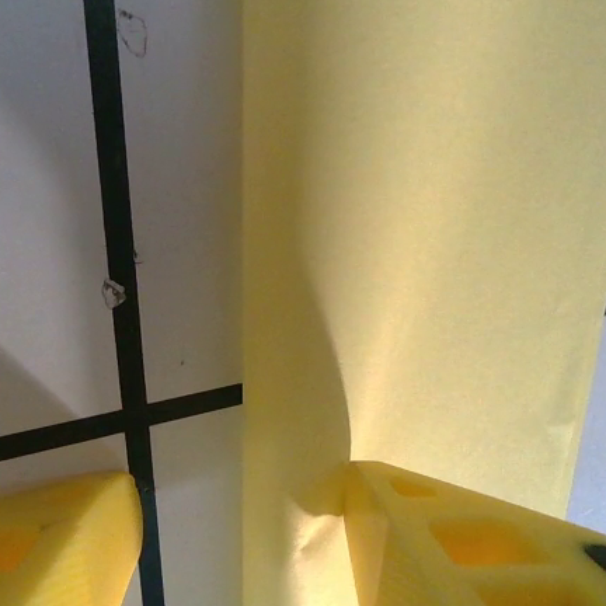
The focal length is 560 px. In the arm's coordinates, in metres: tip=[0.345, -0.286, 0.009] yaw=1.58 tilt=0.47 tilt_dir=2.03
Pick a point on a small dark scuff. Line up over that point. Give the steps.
Small dark scuff: pixel (131, 27)
Where the gripper would land: (223, 474)
Error right in the image ≈ -0.013 m
Error up in the image ≈ 0.071 m
Image right, in the arm's axes = (cos(yaw), sin(yaw)) = (cos(1.58), sin(1.58)) = (-0.009, 1.000)
Image up, in the arm's axes = (-sin(yaw), cos(yaw)) = (-1.000, -0.009)
Move = error right · image right + error up · image up = -0.013 · (-0.009, 1.000) + 0.071 · (-1.000, -0.009) = (-0.071, -0.014) m
New position = tip + move = (0.345, -0.286) + (-0.071, -0.014) = (0.274, -0.300) m
Distance to move = √((-0.071)² + (-0.014)²) = 0.072 m
Lined up before moving (within 0.02 m)? 0.072 ≥ 0.02, so no
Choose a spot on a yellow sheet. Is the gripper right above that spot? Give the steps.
Yellow sheet: pixel (445, 97)
Where the gripper would land: (223, 474)
Error right in the image ≈ 0.038 m
Error up in the image ≈ 0.064 m
Image right, in the arm's axes = (cos(yaw), sin(yaw)) = (cos(1.58), sin(1.58)) = (-0.009, 1.000)
Image up, in the arm's axes = (-sin(yaw), cos(yaw)) = (-1.000, -0.009)
Move = error right · image right + error up · image up = 0.038 · (-0.009, 1.000) + 0.064 · (-1.000, -0.009) = (-0.064, 0.037) m
New position = tip + move = (0.345, -0.286) + (-0.064, 0.037) = (0.281, -0.249) m
Distance to move = √((-0.064)² + 0.037²) = 0.074 m
Lined up (within 0.02 m)? 0.074 ≥ 0.02, so no
